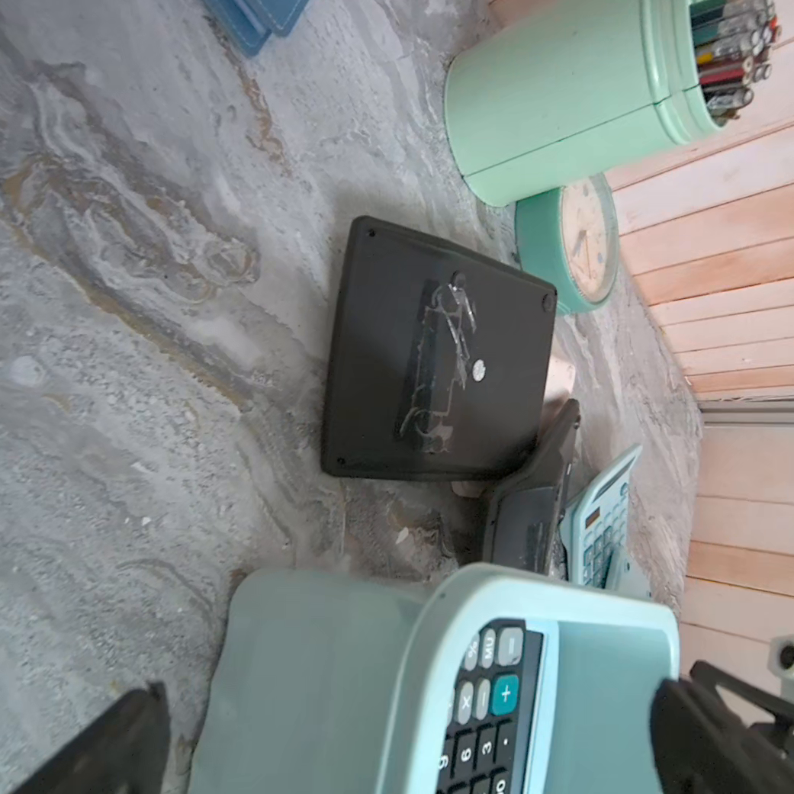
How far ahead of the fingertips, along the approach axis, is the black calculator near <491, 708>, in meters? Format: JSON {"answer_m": 0.098}
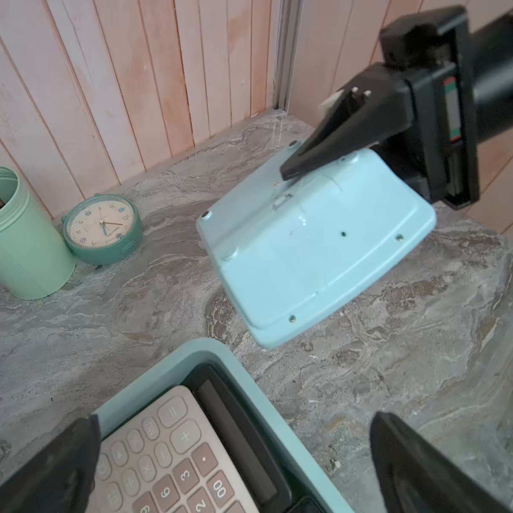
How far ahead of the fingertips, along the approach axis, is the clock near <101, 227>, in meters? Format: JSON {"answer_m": 0.382}
